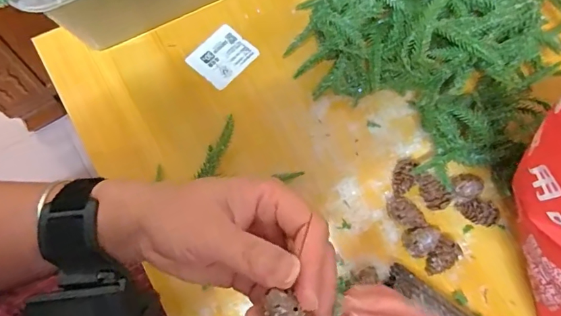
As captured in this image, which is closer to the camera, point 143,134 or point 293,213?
point 293,213

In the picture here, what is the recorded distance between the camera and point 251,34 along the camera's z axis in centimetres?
44.9

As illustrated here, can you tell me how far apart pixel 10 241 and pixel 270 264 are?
0.167 metres

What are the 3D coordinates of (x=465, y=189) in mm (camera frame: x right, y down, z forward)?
(166, 29, 389)

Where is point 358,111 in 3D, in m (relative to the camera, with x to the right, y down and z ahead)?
(0.076, -0.045, 0.424)

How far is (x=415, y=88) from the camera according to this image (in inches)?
16.81

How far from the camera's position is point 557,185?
252mm

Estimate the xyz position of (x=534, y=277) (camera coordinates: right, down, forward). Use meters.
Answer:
(0.199, 0.093, 0.340)

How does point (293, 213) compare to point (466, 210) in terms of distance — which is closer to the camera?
point (293, 213)

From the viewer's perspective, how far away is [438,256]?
37.2cm

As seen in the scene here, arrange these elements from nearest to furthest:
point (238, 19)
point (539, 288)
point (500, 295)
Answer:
1. point (539, 288)
2. point (500, 295)
3. point (238, 19)

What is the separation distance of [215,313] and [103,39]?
27.9 cm

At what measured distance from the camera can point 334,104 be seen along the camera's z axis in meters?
0.424

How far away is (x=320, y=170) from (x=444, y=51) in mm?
151

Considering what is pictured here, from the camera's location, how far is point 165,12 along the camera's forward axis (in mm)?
432

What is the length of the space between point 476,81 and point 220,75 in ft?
0.842

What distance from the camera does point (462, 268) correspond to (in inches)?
15.36

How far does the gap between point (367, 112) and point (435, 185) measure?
0.095m

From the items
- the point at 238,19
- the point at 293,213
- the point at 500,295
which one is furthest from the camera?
the point at 238,19

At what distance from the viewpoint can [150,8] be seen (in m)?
0.423

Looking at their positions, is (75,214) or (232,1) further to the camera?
(232,1)

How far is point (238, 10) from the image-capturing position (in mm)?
455

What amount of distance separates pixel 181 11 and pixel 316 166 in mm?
208
